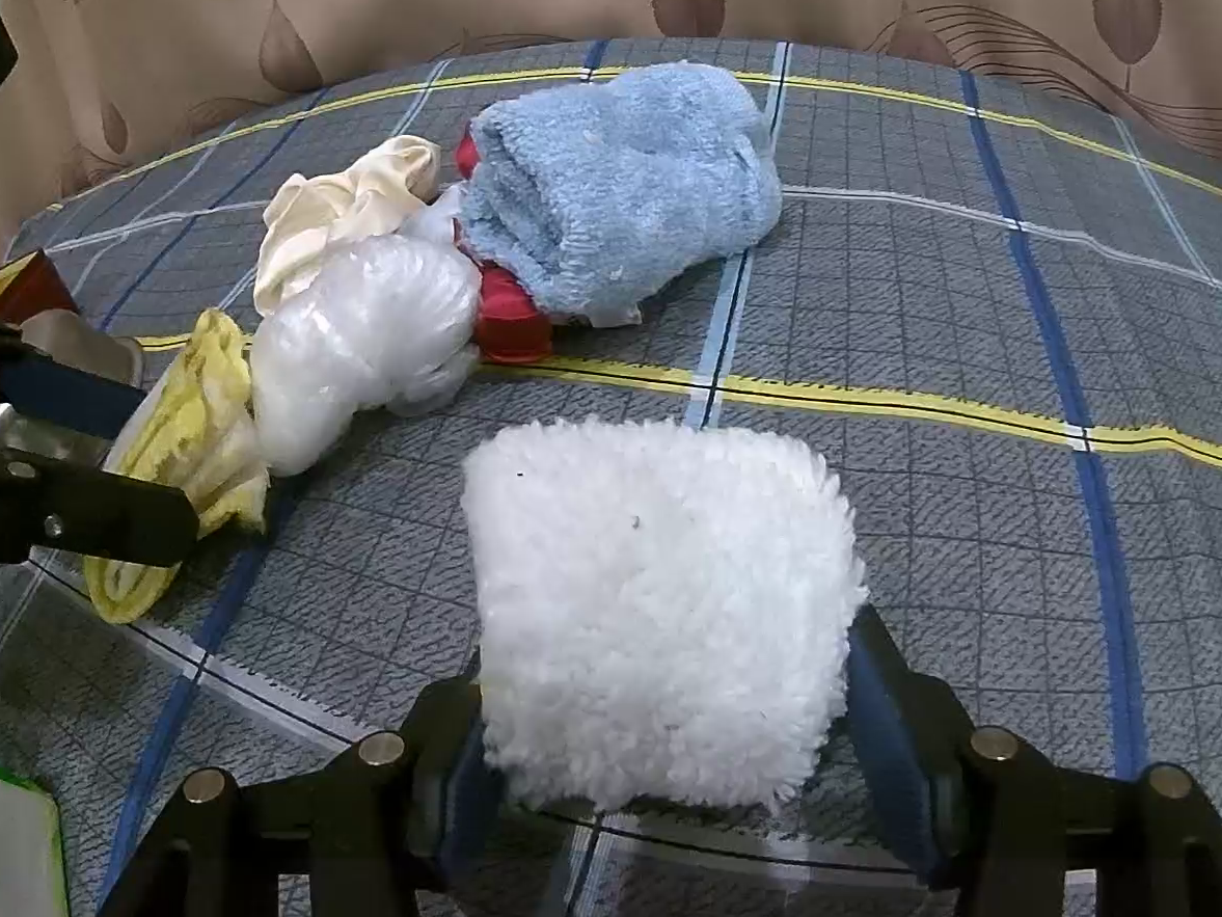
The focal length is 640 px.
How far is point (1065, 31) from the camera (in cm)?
26.4
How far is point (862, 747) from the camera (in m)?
0.092
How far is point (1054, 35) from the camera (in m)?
0.269
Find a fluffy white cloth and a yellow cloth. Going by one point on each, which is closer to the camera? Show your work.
Fluffy white cloth: at (670, 581), depth ≈ 9.7 cm
Yellow cloth: at (311, 215), depth ≈ 19.2 cm
Compare the depths: 9.7 < 19.2
Closer: fluffy white cloth
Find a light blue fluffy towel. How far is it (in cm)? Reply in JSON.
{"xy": [600, 192], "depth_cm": 13.8}
